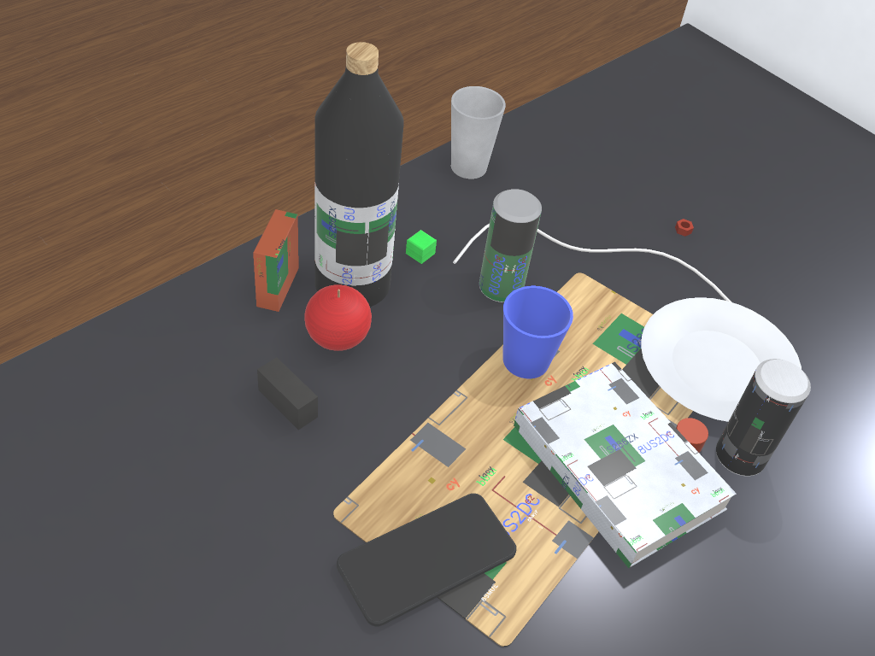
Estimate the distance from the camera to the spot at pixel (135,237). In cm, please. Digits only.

202.3

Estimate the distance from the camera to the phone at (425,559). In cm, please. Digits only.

93.1

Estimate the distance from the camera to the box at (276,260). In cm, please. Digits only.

106.6

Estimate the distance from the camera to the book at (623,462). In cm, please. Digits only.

99.7

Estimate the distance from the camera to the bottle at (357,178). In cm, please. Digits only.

99.6

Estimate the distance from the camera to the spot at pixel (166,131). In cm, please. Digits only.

225.1

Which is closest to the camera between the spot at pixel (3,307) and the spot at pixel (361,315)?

spot at pixel (361,315)

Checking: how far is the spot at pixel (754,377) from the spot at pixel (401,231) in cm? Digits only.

47.3

